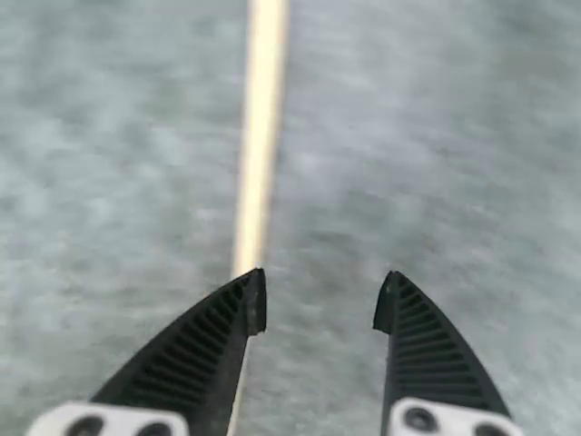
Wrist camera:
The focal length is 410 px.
Say the depth of the lone chopstick at pixel [259, 136].
Options: 3.0 in | 5.3 in
Answer: 5.3 in
Give me the direct distance from the surface at [392, 22] to the lone chopstick at pixel [259, 136].
Options: 1.0 in | 2.1 in
Answer: 2.1 in
Give me the range from the camera to the surface at [73, 234].
Options: 9.9 in | 5.5 in | 17.8 in
Answer: 5.5 in
Tell me the distance between the camera and the surface at [510, 97].
Options: 5.2 in | 2.7 in
Answer: 5.2 in
Which is nearer in depth, the surface at [392, 22] or the surface at [490, 398]?
Options: the surface at [490, 398] | the surface at [392, 22]
Answer: the surface at [490, 398]
What depth would a depth sensor at the camera report for the surface at [351, 128]?
Options: 8.1 in | 5.2 in | 12.6 in
Answer: 5.2 in
What's the z-distance of the surface at [103, 84] from the camera?
Options: 4.9 in | 2.5 in
Answer: 4.9 in
